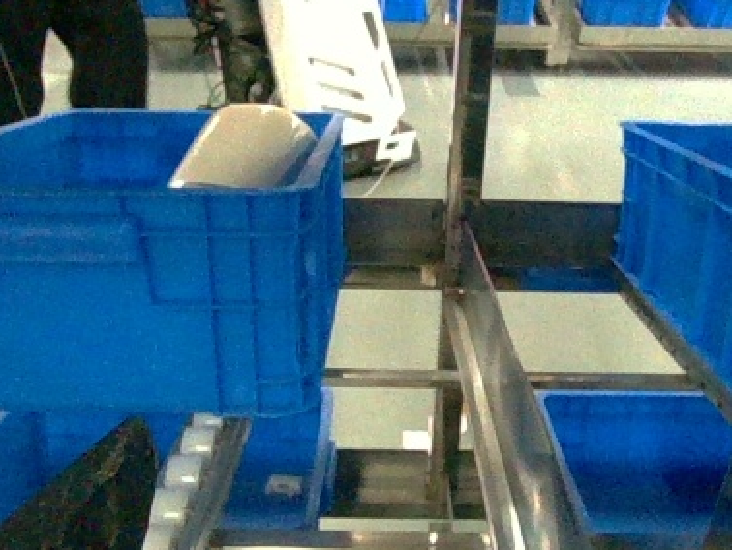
depth gap point (x=316, y=458) vs point (x=667, y=312) (centimetres) ... 19.6
Distance (point (x=674, y=281), point (x=731, y=177)) (centimetres) ... 15.3
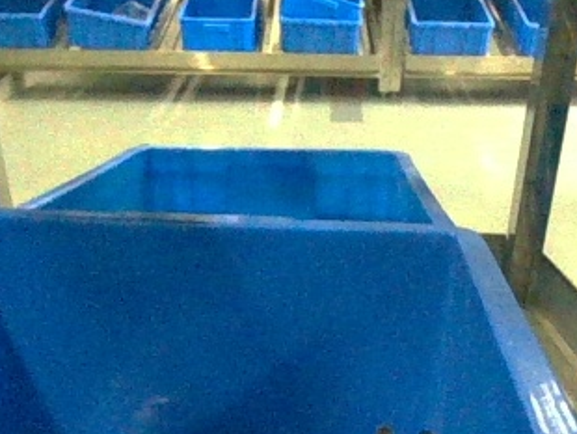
depth gap point (x=188, y=166) vs point (x=546, y=384) (centimetres) ... 64.8
Distance (point (x=555, y=43), point (x=188, y=166)) (centimetres) ... 44.6
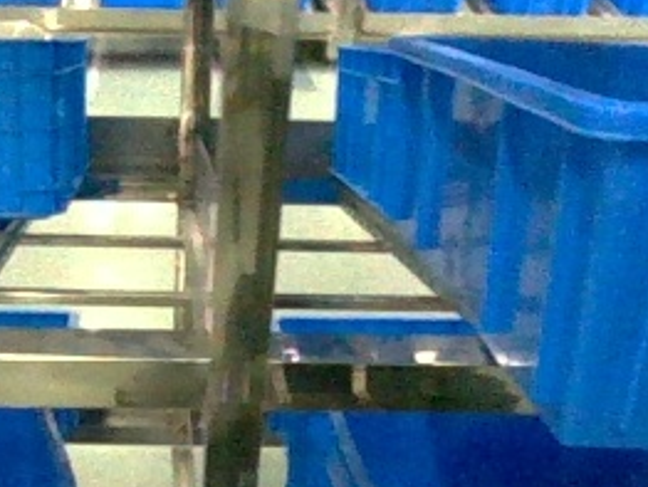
depth gap point (x=65, y=80) vs point (x=528, y=354) (centimetres) ... 43.8
Distance (point (x=416, y=213), point (x=65, y=80)) (centimetres) ... 40.1
